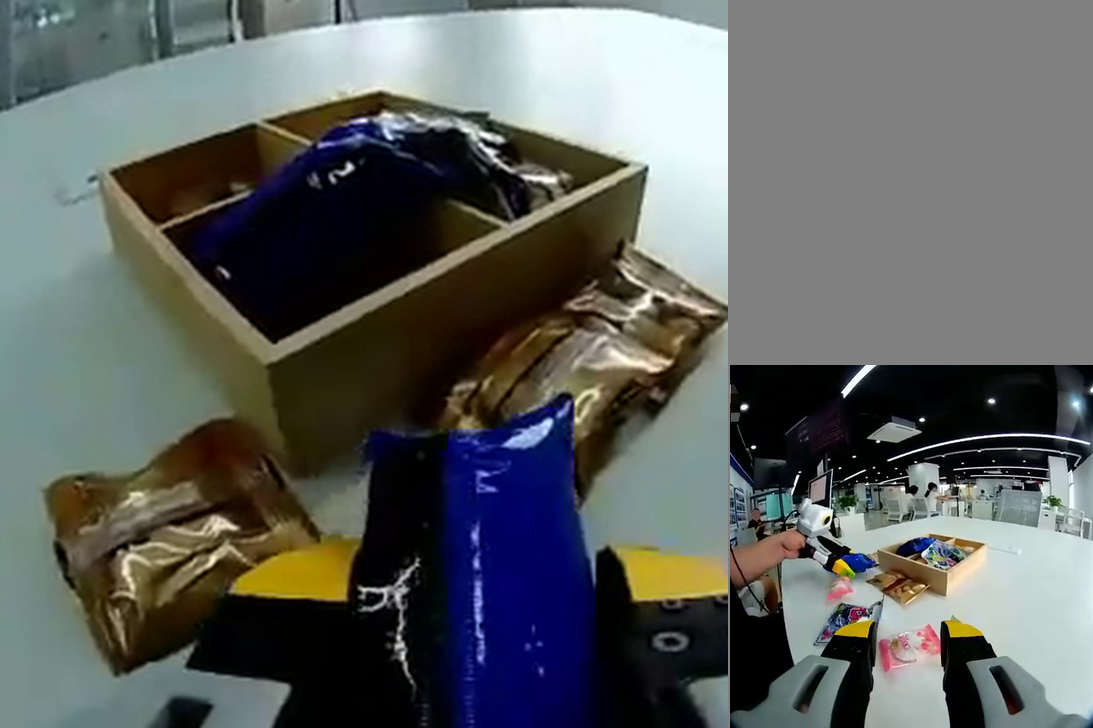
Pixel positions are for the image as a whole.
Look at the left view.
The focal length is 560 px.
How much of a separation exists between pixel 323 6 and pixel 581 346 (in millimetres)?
3425

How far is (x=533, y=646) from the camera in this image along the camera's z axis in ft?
0.253

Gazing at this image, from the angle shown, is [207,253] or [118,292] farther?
[118,292]

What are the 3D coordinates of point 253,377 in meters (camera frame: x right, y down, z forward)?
(-0.031, 0.004, 0.154)

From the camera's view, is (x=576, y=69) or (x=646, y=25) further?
(x=646, y=25)

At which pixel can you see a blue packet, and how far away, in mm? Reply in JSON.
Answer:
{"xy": [514, 665], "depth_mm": 75}

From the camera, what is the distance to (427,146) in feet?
0.677

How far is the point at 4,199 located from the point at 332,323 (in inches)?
15.99

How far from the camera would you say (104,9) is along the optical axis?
936 mm

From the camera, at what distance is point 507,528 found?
9.3 centimetres

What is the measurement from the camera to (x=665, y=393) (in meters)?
0.175

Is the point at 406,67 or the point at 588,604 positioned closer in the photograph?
the point at 588,604

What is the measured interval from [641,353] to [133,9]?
1243 mm

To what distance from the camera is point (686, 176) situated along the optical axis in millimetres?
322

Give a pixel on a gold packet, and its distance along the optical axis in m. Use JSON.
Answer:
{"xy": [170, 533], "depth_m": 0.146}

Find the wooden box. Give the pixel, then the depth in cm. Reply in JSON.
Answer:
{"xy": [395, 339], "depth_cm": 16.7}

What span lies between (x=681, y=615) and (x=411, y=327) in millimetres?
116

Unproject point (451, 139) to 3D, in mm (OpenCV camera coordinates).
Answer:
(34, -92, 212)

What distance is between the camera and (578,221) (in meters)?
0.203

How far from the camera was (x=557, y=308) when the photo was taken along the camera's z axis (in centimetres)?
20.8
